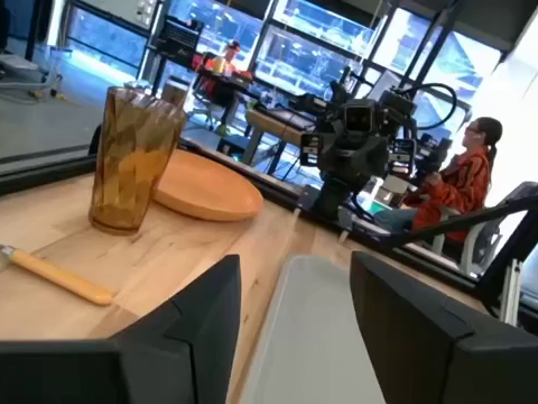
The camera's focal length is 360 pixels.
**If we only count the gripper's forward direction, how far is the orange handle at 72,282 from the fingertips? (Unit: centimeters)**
Around 19 cm.

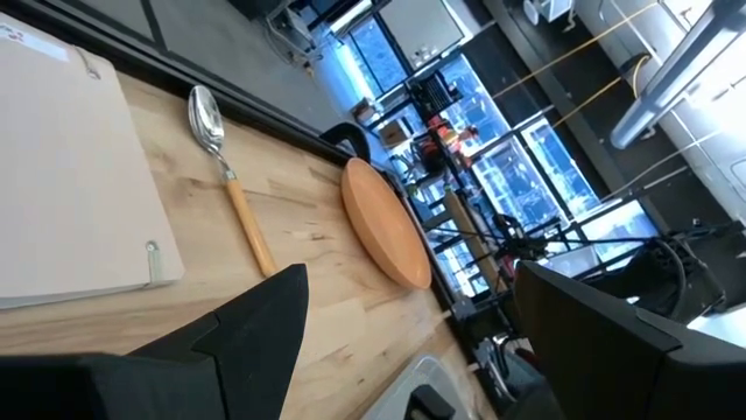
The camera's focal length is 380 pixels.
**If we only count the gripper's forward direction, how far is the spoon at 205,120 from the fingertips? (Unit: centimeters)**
Around 25 cm.

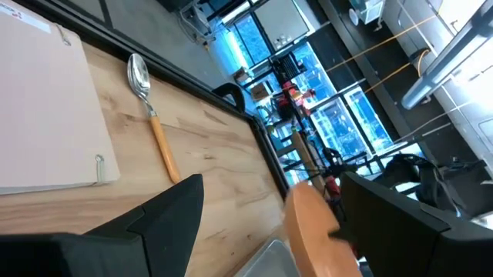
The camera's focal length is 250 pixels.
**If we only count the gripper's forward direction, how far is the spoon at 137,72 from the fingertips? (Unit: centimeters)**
Around 26 cm.

